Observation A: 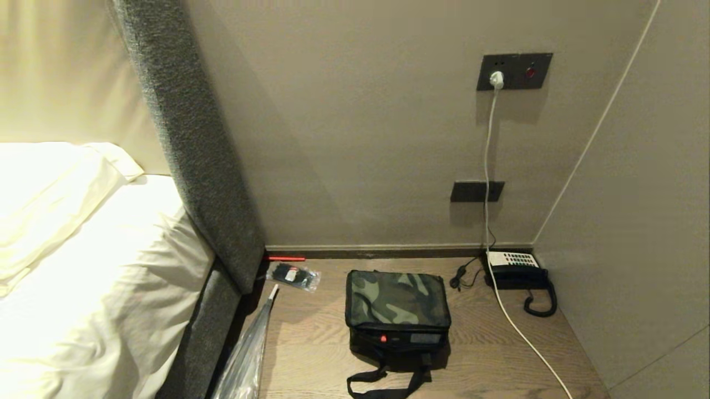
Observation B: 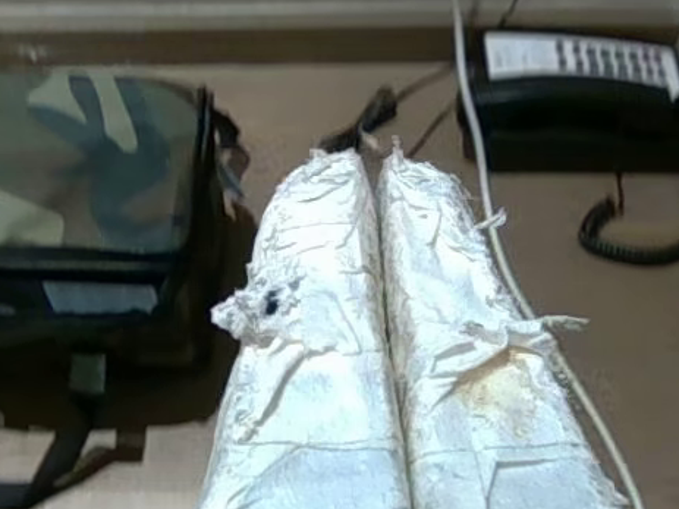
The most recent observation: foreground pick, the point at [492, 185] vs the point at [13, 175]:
the point at [13, 175]
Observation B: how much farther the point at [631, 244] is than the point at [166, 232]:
8.3 in
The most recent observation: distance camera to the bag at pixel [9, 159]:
29.0 in
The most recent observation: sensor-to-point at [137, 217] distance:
27.9 in
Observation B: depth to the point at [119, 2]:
39.1 in
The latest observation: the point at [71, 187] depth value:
28.5 in
